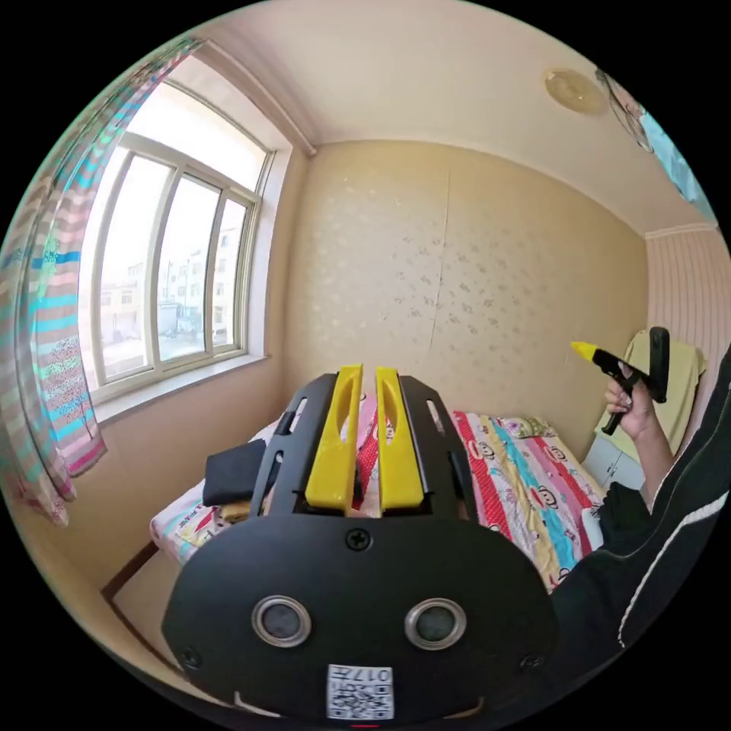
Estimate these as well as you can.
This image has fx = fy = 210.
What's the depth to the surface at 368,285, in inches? 58.8
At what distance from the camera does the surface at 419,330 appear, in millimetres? 1508
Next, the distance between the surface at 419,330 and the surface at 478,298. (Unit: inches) 19.1
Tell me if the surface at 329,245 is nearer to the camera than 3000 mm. yep
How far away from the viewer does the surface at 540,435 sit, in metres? 1.289
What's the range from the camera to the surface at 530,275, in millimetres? 1206
